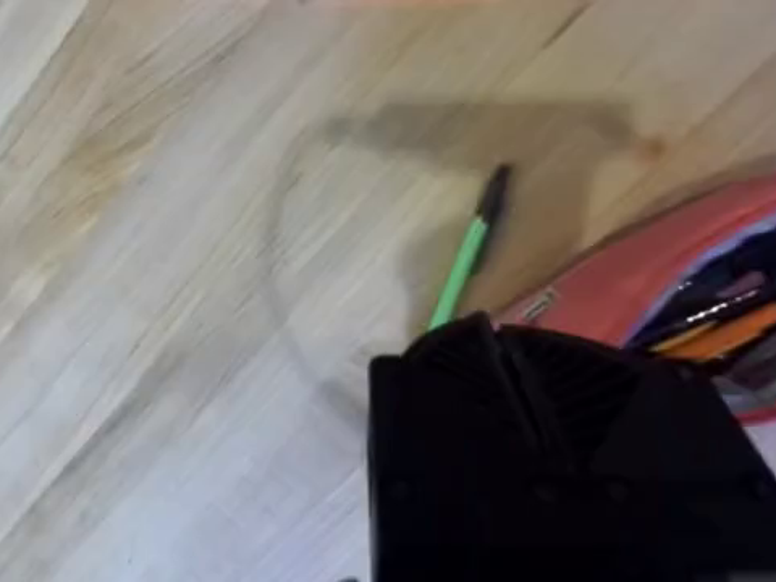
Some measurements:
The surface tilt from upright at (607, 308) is 31°.
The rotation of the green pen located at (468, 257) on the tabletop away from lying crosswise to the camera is 68°.
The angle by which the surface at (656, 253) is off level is 77°.
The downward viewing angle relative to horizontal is 80°.
